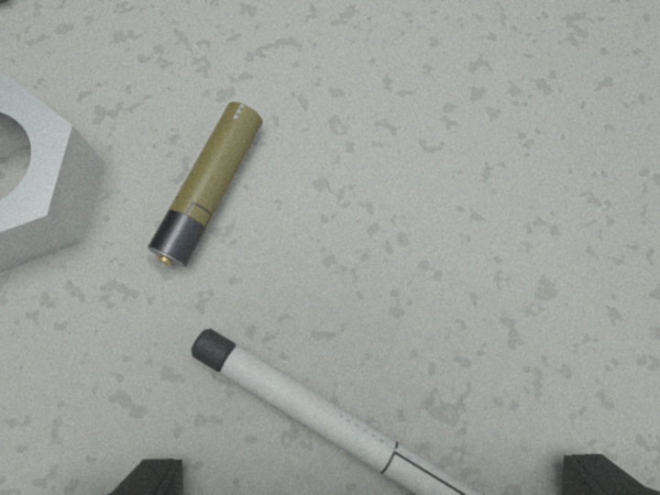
[request] how about the nut near <49, 181>, is it farther than 0.16 m from the camera
[A] No
[B] Yes
[reply] A
[request] What's the distance to the battery near <205, 185> from the camera position?
[A] 0.27 m
[B] 0.13 m
[C] 0.39 m
[D] 0.19 m
[reply] B
[request] Does point <441, 269> sit beyond the 0.18 m mark from the camera?
[A] No
[B] Yes
[reply] A
